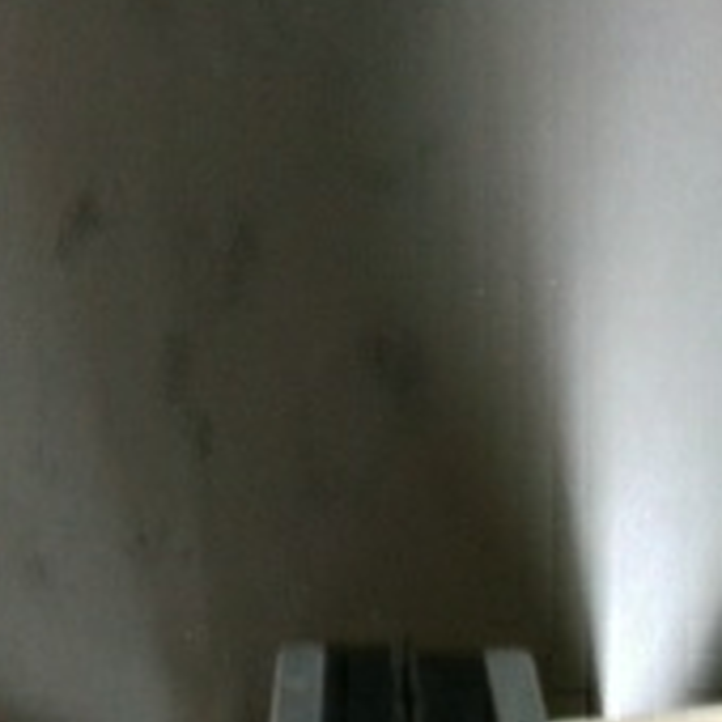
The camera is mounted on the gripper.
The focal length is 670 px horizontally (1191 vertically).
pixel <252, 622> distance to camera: 20.0 centimeters
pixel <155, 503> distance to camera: 18.9 centimeters
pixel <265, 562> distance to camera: 19.4 centimeters
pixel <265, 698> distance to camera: 20.9 centimeters
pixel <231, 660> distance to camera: 20.4 centimeters
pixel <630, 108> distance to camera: 15.6 centimeters
